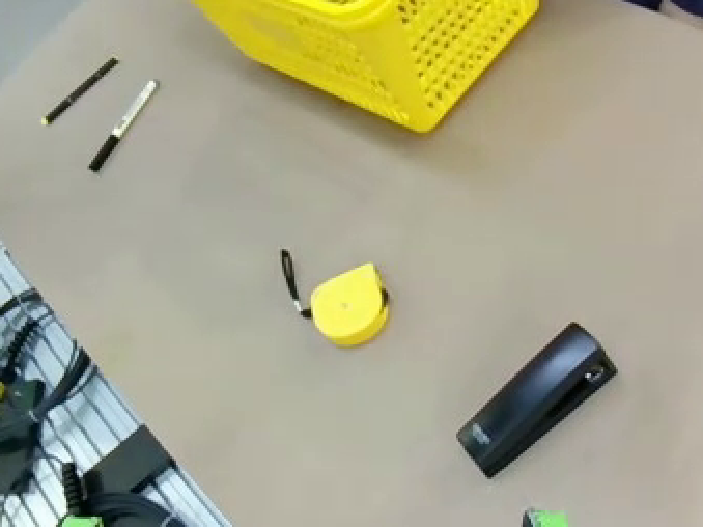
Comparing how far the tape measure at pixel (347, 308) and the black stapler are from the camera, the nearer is the black stapler.
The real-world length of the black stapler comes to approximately 11.3 centimeters.
